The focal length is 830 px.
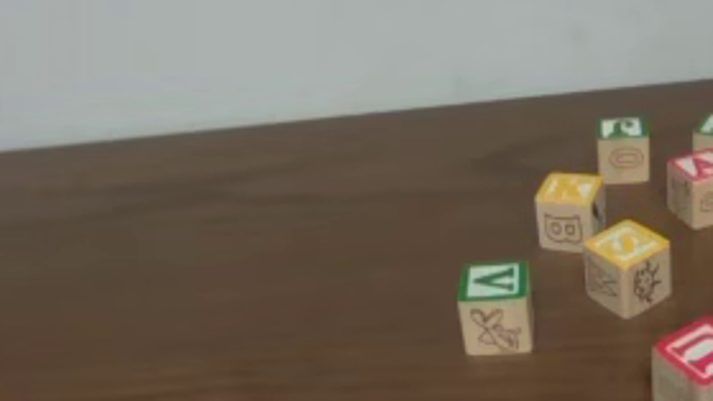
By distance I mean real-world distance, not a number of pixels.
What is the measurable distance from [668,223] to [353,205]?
0.19 metres

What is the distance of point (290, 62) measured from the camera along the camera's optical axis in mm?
629

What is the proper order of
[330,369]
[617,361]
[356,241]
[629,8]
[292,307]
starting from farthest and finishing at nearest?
[629,8] → [356,241] → [292,307] → [330,369] → [617,361]

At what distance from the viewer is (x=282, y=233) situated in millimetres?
503

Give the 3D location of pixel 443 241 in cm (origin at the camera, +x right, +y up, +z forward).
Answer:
(4.9, -2.3, 45.7)

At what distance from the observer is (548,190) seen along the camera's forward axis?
1.381ft

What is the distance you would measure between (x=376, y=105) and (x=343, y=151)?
6.8 centimetres

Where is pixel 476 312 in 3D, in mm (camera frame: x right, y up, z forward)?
(53, -49, 357)

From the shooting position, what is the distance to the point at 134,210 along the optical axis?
56.9 centimetres

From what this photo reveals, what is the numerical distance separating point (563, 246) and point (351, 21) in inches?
10.31

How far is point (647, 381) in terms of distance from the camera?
32.9 cm

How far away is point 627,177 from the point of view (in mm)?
467

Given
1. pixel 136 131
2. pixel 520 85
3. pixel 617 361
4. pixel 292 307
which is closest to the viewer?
pixel 617 361

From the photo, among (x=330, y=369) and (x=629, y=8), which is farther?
(x=629, y=8)

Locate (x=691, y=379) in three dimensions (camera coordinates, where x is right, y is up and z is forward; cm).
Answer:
(12.1, -6.5, 28.5)

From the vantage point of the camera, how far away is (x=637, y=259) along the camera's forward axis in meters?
0.35

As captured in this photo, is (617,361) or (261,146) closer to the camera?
(617,361)

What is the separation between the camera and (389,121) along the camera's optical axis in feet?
2.02

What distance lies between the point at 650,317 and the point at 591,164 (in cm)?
15.7

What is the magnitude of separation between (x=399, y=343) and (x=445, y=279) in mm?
51

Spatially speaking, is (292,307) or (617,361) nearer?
(617,361)

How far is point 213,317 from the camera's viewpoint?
440 mm

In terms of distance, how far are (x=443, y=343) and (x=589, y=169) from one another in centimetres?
17.3
